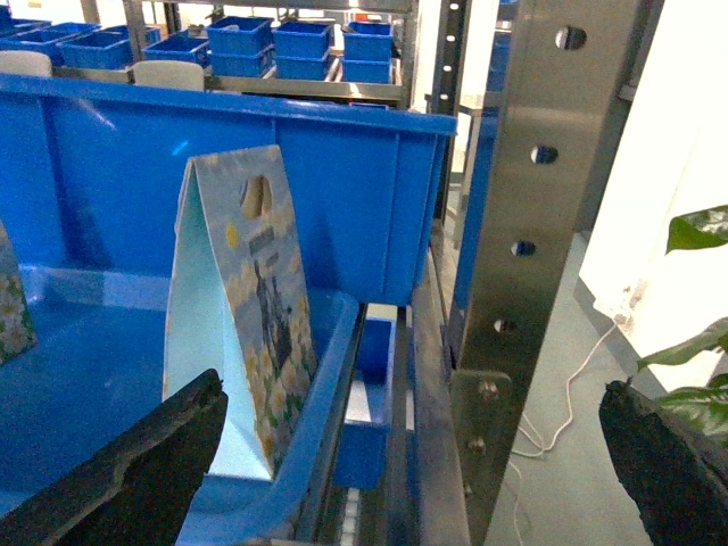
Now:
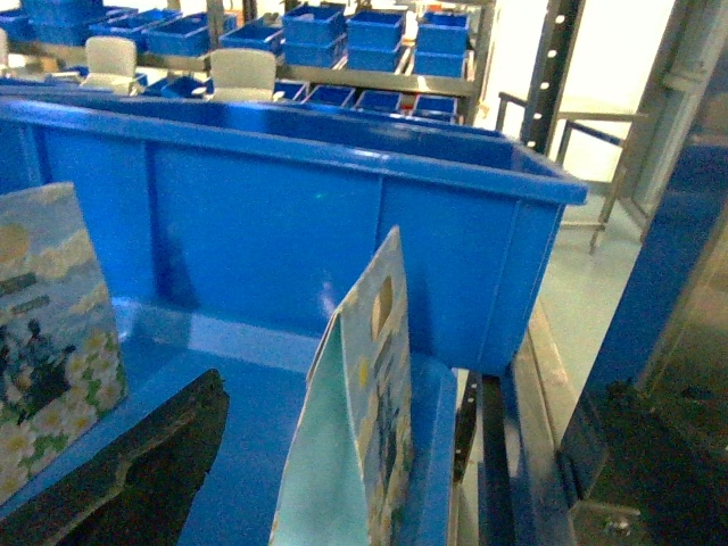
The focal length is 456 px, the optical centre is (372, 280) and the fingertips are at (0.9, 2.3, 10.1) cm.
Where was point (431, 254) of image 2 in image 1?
[327, 192]
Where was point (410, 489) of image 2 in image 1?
[309, 387]
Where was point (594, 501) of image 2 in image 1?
[466, 368]
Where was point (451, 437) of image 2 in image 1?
[345, 345]
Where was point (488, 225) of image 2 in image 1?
[374, 161]
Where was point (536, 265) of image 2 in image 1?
[422, 195]
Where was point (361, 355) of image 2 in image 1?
[226, 216]
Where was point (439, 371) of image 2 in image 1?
[343, 298]
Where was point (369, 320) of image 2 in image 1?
[241, 197]
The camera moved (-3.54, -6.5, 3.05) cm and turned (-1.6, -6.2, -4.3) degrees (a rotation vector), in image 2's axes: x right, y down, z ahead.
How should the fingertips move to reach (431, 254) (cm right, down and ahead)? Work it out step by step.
Match in image 1: (327, 192)
Lens distortion: small
Without the rotation = (327, 192) rotated by (1.6, 6.2, 4.3) degrees = (384, 178)
Disparity in y = 178 - 254 = -76 px
Pixels from centre = 178 - 280 = -102 px
Depth = (focal length × move down - pixels from centre × move ahead) / disparity = (456 × (-6.5) - (-102) × 3.05) / (-76) = (-2964 - (-311.1)) / (-76) = -2652.9 / (-76) = 34.9 cm
Right of the camera = (x - centre x) × depth / focal length = (431 - 372) × 34.9 / 456 = 4.5 cm
Down from the camera = (y - centre y) × depth / focal length = (254 - 280) × 34.9 / 456 = -2.0 cm
Offset = (right, down, depth) - fingertips = (4.5, -2.0, 34.9) - (0.9, 2.3, 10.1) = (3.6, -4.3, 24.8) cm
If I closed now, would that point be between the fingertips? no
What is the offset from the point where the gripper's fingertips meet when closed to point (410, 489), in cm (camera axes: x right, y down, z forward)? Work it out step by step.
Match in image 1: (309, 387)
Lens distortion: small
Without the rotation = (309, 387) rotated by (1.6, 6.2, 4.3) degrees = (352, 370)
Disparity in y = 370 - 489 = -119 px
Pixels from centre = 370 - 280 = 90 px
Depth = (focal length × move down - pixels from centre × move ahead) / disparity = (456 × (-6.5) - 90 × 3.05) / (-119) = (-2964 - 274.5) / (-119) = -3238.5 / (-119) = 27.2 cm
Right of the camera = (x - centre x) × depth / focal length = (410 - 372) × 27.2 / 456 = 2.3 cm
Down from the camera = (y - centre y) × depth / focal length = (489 - 280) × 27.2 / 456 = 12.5 cm
Offset = (right, down, depth) - fingertips = (2.3, 12.5, 27.2) - (0.9, 2.3, 10.1) = (1.4, 10.2, 17.1) cm
If I closed now, would that point be between the fingertips? no
